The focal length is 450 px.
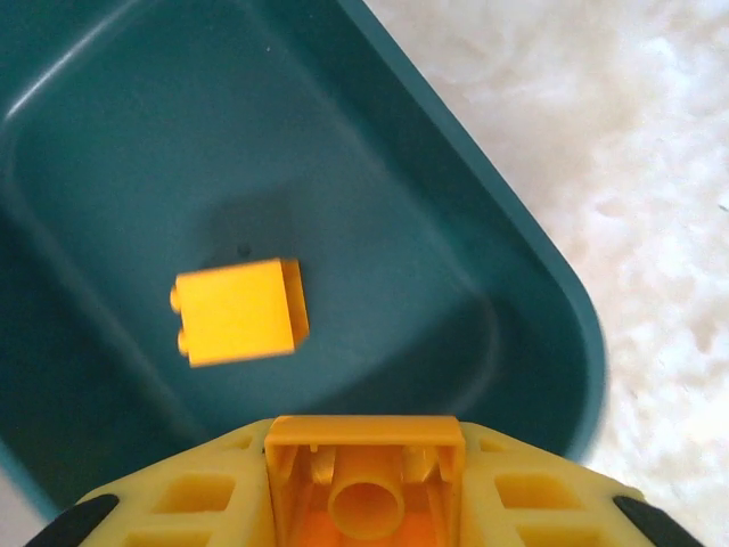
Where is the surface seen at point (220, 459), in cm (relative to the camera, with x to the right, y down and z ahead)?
(-2.4, 3.0, 7.4)

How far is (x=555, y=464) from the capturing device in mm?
72

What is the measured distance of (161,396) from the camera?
0.620 ft

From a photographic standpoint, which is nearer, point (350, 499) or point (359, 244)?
point (350, 499)

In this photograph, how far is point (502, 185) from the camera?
0.120 meters

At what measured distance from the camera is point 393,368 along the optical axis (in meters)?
0.188

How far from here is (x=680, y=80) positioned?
0.180m

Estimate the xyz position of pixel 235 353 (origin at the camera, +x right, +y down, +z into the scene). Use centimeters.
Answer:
(-4.6, 2.7, 15.8)

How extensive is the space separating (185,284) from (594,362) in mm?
133

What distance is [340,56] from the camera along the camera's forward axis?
15.0 centimetres

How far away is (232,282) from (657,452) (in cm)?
18.8

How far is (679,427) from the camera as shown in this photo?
18.7 cm

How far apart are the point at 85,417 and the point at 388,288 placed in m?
0.122

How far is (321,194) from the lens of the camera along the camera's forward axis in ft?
0.607

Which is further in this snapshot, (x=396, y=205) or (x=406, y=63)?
(x=396, y=205)

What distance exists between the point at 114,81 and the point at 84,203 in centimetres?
5.2

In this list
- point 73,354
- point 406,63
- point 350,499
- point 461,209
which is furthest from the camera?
point 73,354
